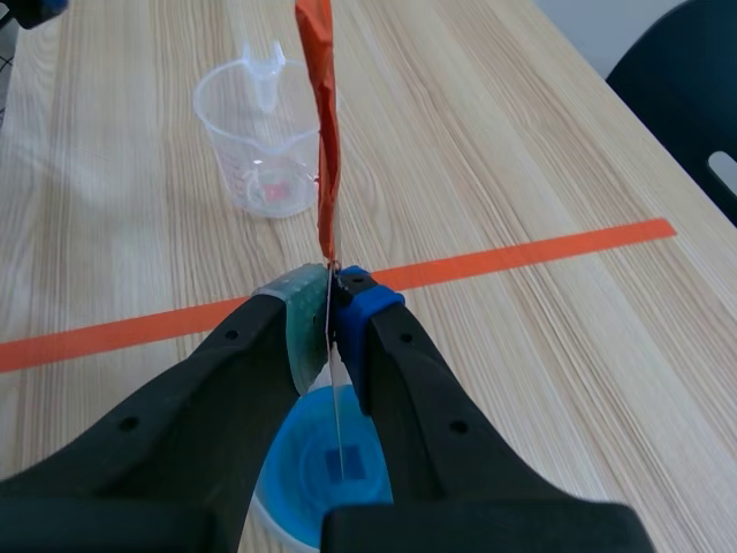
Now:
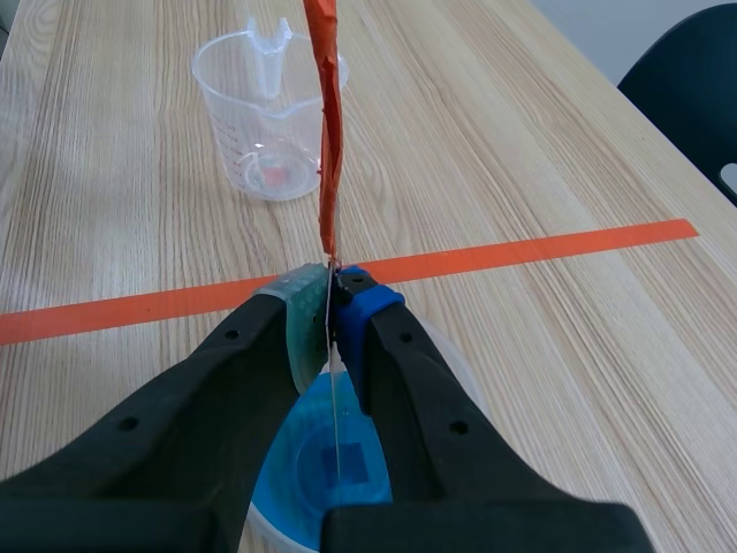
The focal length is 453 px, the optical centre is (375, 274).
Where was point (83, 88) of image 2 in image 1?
[89, 108]
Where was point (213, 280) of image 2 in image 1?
[222, 297]
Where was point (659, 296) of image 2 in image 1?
[634, 296]
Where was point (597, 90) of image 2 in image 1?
[585, 85]
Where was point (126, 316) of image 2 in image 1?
[146, 333]
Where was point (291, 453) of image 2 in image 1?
[298, 455]
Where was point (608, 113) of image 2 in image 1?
[595, 110]
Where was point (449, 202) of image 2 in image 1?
[439, 210]
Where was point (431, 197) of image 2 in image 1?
[421, 206]
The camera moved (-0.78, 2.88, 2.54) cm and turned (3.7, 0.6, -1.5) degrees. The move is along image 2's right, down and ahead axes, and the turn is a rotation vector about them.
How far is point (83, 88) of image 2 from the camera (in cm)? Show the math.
Match in image 1: (89, 108)
Lens distortion: small
Without the rotation = (89, 108) rotated by (-3.7, -0.6, 1.5) degrees = (93, 132)
Parallax in y = 132 - 88 = 44 px
Pixels from centre = 132 - 274 = -142 px
Depth = (focal length · move down - pixels from centre · move ahead) / parallax = (453 · 2.88 - (-142) · 2.54) / 44 = (1304.64 - (-360.68)) / 44 = 1665.32 / 44 = 37.8 cm
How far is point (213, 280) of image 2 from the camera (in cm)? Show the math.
Match in image 1: (222, 297)
Lens distortion: small
Without the rotation = (222, 297) rotated by (-3.7, -0.6, 1.5) degrees = (215, 322)
Parallax in y = 322 - 280 = 42 px
Pixels from centre = 322 - 274 = 48 px
Depth = (focal length · move down - pixels from centre · move ahead) / parallax = (453 · 2.88 - 48 · 2.54) / 42 = (1304.64 - 121.92) / 42 = 1182.72 / 42 = 28.2 cm
